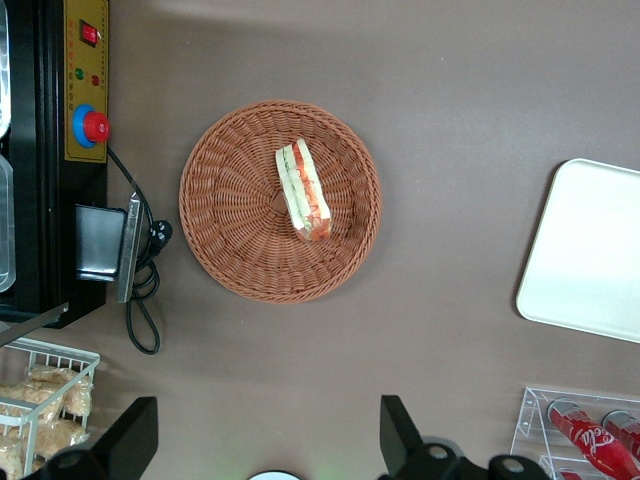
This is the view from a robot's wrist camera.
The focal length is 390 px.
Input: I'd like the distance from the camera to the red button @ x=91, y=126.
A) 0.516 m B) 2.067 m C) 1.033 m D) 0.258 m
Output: A) 0.516 m
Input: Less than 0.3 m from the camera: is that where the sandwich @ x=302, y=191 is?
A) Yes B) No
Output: B) No
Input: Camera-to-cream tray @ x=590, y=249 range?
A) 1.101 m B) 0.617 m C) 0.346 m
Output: B) 0.617 m
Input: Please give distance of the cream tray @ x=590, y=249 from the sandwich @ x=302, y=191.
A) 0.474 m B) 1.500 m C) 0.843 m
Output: A) 0.474 m
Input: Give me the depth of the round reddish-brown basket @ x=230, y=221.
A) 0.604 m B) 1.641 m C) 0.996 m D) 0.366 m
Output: A) 0.604 m
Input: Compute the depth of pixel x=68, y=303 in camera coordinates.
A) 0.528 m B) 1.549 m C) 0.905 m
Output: A) 0.528 m
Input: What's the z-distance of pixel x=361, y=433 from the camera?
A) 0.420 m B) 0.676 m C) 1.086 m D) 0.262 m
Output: B) 0.676 m
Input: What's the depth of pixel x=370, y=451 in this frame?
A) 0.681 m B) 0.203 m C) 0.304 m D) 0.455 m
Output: A) 0.681 m
